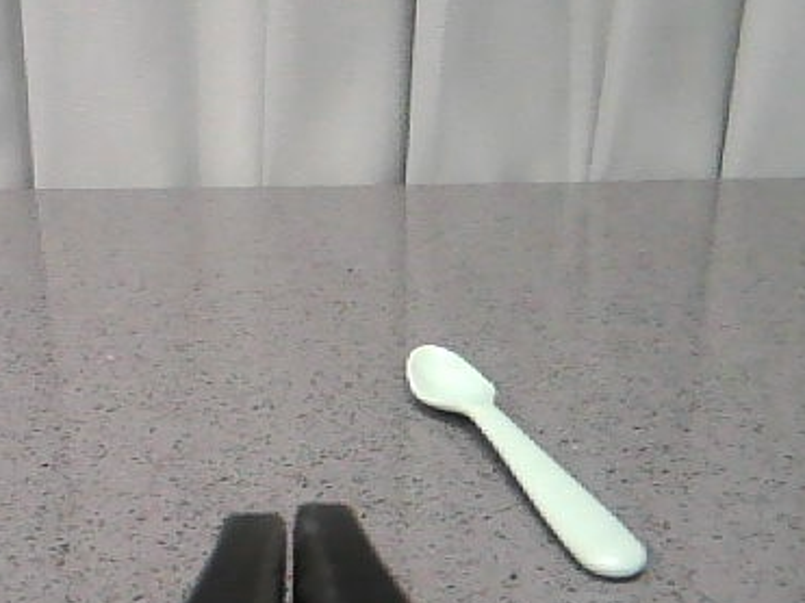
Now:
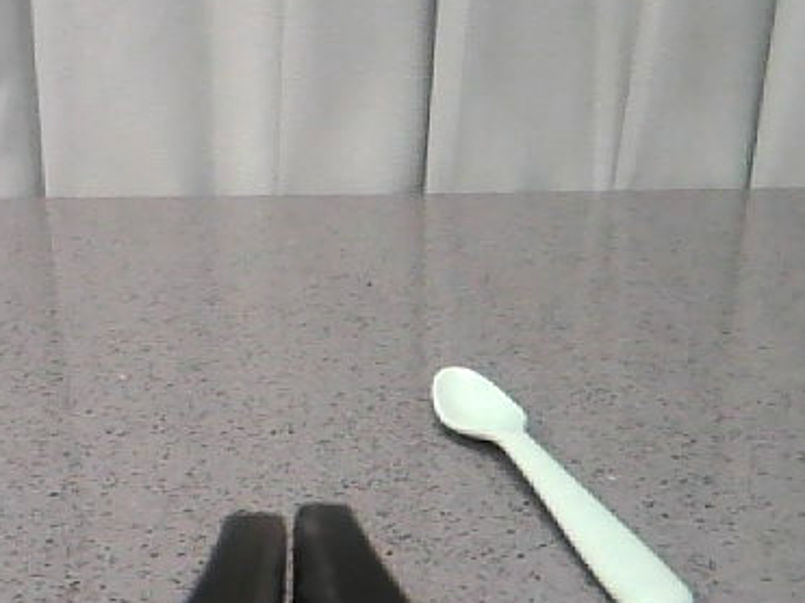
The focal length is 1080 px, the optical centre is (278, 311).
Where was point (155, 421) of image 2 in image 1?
[142, 399]
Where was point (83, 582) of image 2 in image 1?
[74, 544]
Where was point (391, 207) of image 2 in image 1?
[372, 197]
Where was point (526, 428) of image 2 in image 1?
[496, 402]
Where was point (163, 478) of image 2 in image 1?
[150, 450]
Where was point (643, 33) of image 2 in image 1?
[616, 29]
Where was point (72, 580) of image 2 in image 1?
[63, 542]
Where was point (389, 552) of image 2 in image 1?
[363, 515]
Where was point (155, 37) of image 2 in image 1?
[141, 33]
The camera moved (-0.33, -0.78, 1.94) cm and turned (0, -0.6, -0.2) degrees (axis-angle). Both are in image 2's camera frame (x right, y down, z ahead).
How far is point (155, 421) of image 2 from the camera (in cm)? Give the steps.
Same point in image 1: (142, 399)
Lens distortion: small
Without the rotation = (142, 399) rotated by (0, 0.6, 0.2) degrees = (153, 398)
Disparity in y = 398 − 421 = -23 px
Pixels from centre = 398 − 311 = 87 px
Depth = (focal length × move down − pixels from centre × move ahead) / disparity = (1080 × (-0.78) − 87 × 1.94) / (-23) = (-842.4 − 168.78) / (-23) = -1011.18 / (-23) = 44.0 cm
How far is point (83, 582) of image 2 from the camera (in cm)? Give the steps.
Same point in image 1: (74, 544)
Lens distortion: small
Without the rotation = (74, 544) rotated by (0, 0.6, 0.2) degrees = (85, 543)
Disparity in y = 543 − 582 = -39 px
Pixels from centre = 543 − 311 = 232 px
Depth = (focal length × move down − pixels from centre × move ahead) / disparity = (1080 × (-0.78) − 232 × 1.94) / (-39) = (-842.4 − 450.08) / (-39) = -1292.48 / (-39) = 33.1 cm
